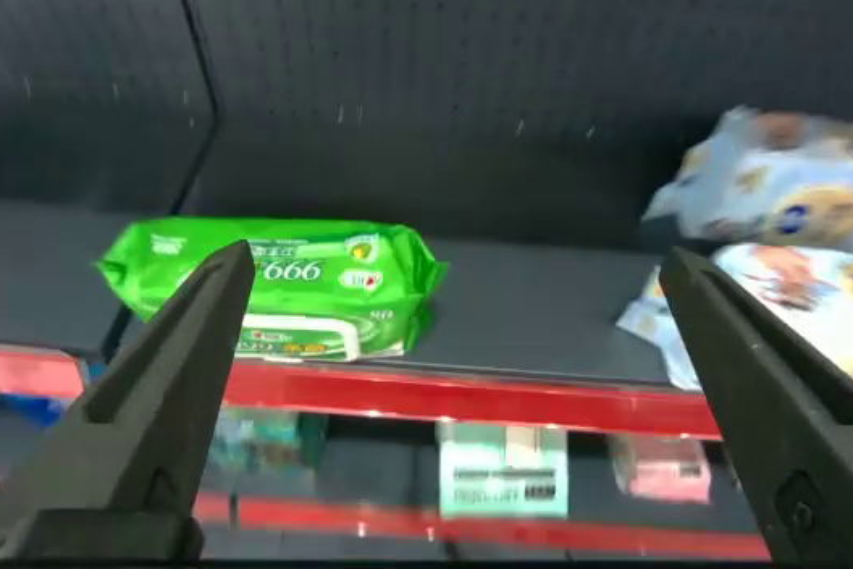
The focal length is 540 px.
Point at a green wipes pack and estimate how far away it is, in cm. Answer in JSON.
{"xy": [275, 286], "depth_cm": 33.3}
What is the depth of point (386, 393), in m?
0.412
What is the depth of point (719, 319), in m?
0.105
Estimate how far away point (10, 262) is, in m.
0.447
